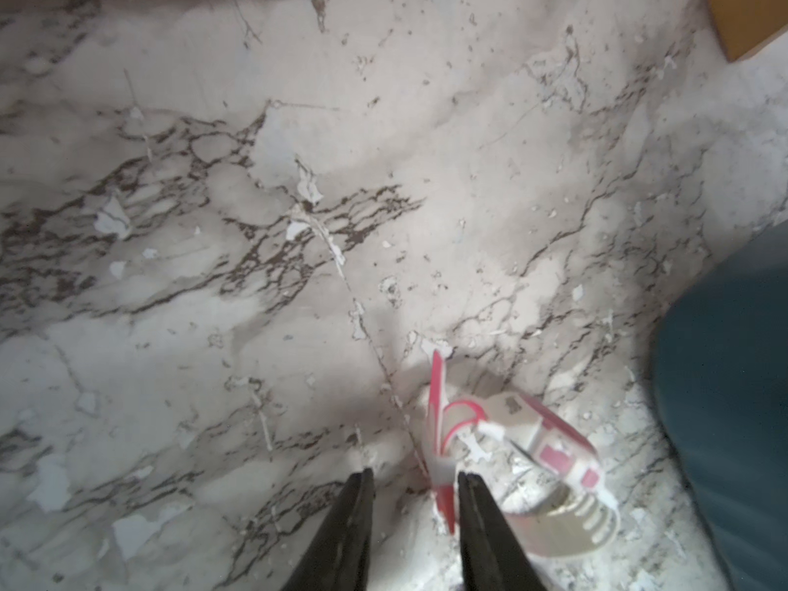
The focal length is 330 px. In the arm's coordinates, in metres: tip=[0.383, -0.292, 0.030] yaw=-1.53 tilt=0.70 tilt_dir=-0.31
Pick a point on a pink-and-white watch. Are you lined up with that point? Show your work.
Pink-and-white watch: pixel (514, 414)
Spot straight below the gripper: (402, 475)
Error right in the image ≈ 0.034 m
Error up in the image ≈ 0.018 m
Image right, in the arm's axes = (cos(yaw), sin(yaw)) = (cos(-1.53), sin(-1.53)) = (0.041, -0.999)
Image up, in the arm's axes = (-sin(yaw), cos(yaw)) = (0.999, 0.041)
Move = error right × image right + error up × image up = 0.034 × (0.041, -0.999) + 0.018 × (0.999, 0.041) = (0.019, -0.033) m
Goal = tip + move = (0.383, -0.292) + (0.019, -0.033) = (0.402, -0.325) m
Length of the move = √(0.019² + (-0.033)²) = 0.038 m
Lined up (within 0.02 m)? 0.038 ≥ 0.02, so no
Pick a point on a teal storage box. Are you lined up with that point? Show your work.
Teal storage box: pixel (779, 382)
Spot straight below the gripper: (402, 475)
Error right in the image ≈ 0.101 m
Error up in the image ≈ 0.027 m
Image right, in the arm's axes = (cos(yaw), sin(yaw)) = (cos(-1.53), sin(-1.53)) = (0.041, -0.999)
Image up, in the arm's axes = (-sin(yaw), cos(yaw)) = (0.999, 0.041)
Move = error right × image right + error up × image up = 0.101 × (0.041, -0.999) + 0.027 × (0.999, 0.041) = (0.031, -0.100) m
Goal = tip + move = (0.383, -0.292) + (0.031, -0.100) = (0.414, -0.392) m
Length of the move = √(0.031² + (-0.100)²) = 0.105 m
Lined up (within 0.02 m)? 0.105 ≥ 0.02, so no
